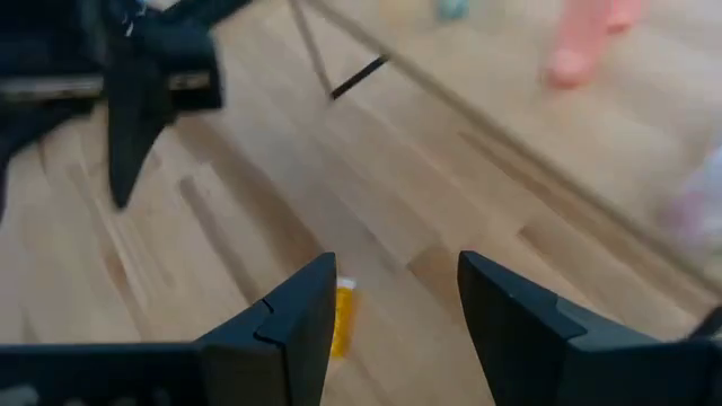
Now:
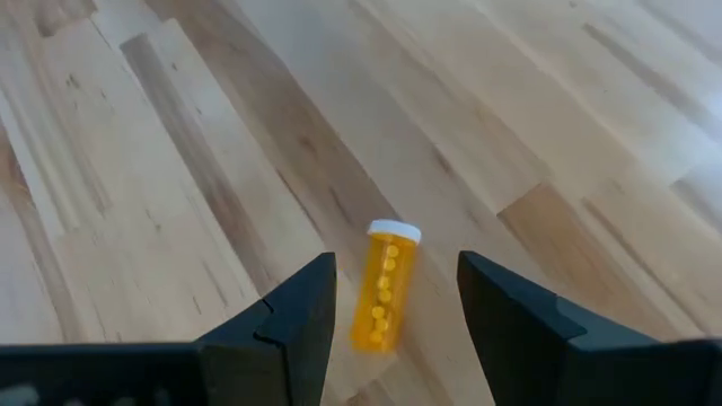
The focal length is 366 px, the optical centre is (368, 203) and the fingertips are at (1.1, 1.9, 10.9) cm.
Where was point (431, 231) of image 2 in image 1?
[365, 281]
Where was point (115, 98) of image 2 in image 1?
[174, 218]
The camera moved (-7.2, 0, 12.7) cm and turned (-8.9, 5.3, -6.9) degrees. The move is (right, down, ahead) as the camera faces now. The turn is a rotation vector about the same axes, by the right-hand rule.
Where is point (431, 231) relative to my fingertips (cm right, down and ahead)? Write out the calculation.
In image 1: (365, 281)
Lens distortion: small
With the camera's turn undone = (365, 281) rotated by (8.9, -5.3, 6.9) degrees = (326, 220)
Disparity in x = 326 − 431 = -105 px
Pixels from centre = 326 − 368 = -42 px
Depth = (focal length × move right − pixels from centre × move ahead) ÷ disparity = (366 × (-7.2) − (-42) × 12.7) ÷ (-105) = (-2635.2 − (-533.4)) ÷ (-105) = -2101.8 ÷ (-105) = 20.0 cm
Right of the camera = (x − centre x) × depth ÷ focal length = (431 − 368) × 20.0 ÷ 366 = 3.4 cm
Down from the camera = (y − centre y) × depth ÷ focal length = (231 − 203) × 20.0 ÷ 366 = 1.5 cm
Offset = (right, down, depth) − fingertips = (3.4, 1.5, 20.0) − (1.1, 1.9, 10.9) = (2.3, -0.4, 9.1) cm
Would closing now pinch that exact spot? no
